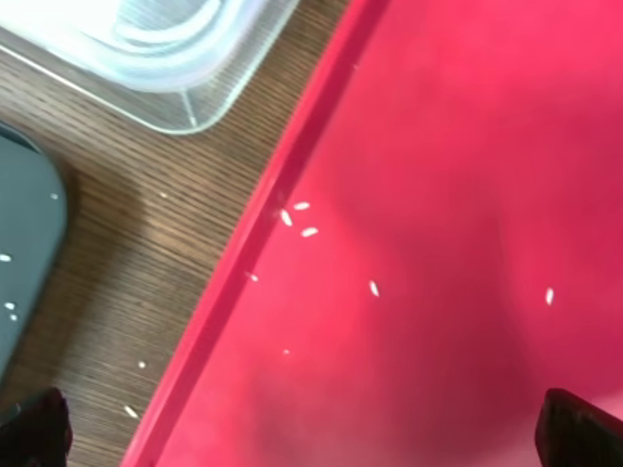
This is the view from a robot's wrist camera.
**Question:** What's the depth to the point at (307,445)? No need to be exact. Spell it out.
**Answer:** nine inches

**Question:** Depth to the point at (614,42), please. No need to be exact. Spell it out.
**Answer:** eight inches

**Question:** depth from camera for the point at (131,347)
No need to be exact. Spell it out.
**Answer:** eight inches

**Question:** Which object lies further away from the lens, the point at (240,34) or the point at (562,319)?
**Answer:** the point at (562,319)

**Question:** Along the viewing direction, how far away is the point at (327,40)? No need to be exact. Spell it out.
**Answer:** eight inches

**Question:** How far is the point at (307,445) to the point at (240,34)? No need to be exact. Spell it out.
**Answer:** seven inches

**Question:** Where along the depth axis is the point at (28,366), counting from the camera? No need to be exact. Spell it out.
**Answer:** eight inches

